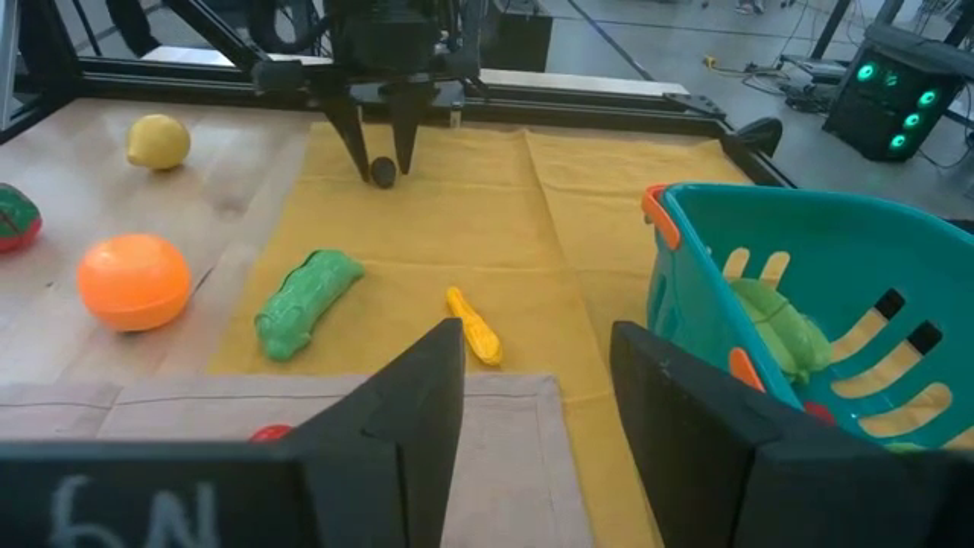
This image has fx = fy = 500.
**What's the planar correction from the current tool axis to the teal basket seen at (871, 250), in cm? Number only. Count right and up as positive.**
+21.9, -3.6

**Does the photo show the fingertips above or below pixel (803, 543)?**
above

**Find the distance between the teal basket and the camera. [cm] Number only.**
29.2

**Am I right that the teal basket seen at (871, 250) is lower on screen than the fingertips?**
no

